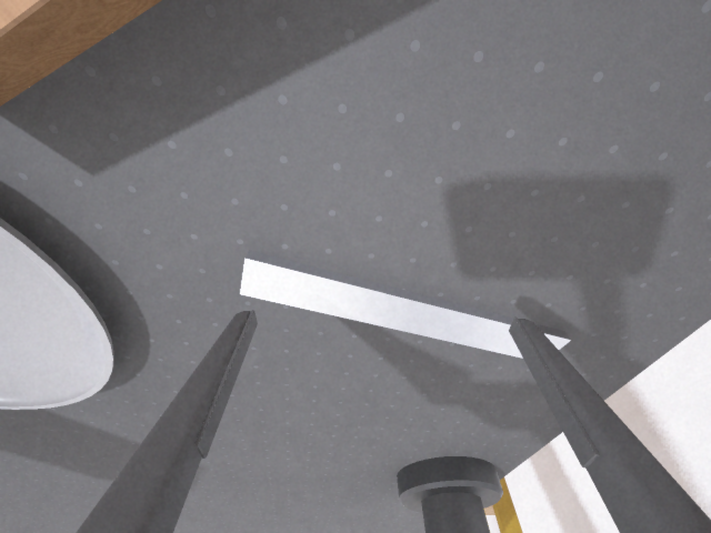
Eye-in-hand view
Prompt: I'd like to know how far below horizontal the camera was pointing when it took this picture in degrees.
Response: 51 deg

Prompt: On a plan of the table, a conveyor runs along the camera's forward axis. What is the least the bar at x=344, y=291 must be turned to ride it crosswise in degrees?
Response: 19 deg

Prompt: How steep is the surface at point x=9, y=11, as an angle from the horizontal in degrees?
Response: 0 deg

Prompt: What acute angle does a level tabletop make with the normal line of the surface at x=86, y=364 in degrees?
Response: 69 deg

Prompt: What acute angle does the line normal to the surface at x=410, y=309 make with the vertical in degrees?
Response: 0 deg

